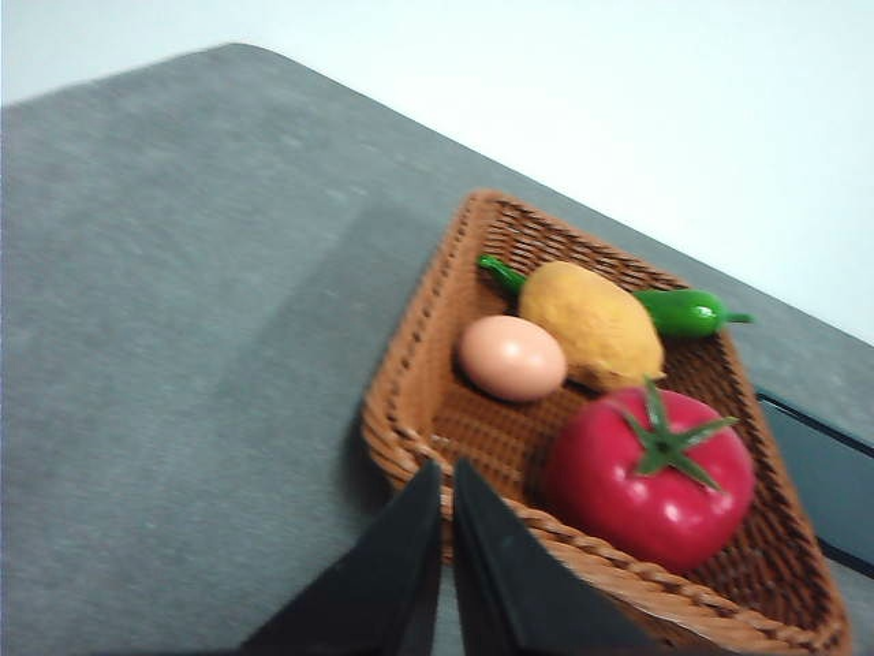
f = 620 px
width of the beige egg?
2.3 inches.
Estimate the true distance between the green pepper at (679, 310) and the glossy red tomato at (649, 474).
7.6 inches.
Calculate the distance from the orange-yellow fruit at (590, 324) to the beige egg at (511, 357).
2.4 inches.
